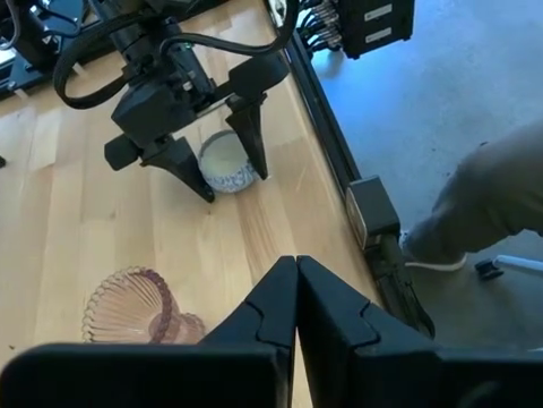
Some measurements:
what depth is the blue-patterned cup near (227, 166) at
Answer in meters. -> Close to 0.366 m.
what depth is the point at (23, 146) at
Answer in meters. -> Close to 0.518 m.
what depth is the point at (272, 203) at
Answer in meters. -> Close to 0.364 m.
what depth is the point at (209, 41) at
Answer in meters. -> Close to 0.329 m.
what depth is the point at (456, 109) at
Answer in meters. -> Close to 1.319 m.
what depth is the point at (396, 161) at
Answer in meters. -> Close to 1.280 m.
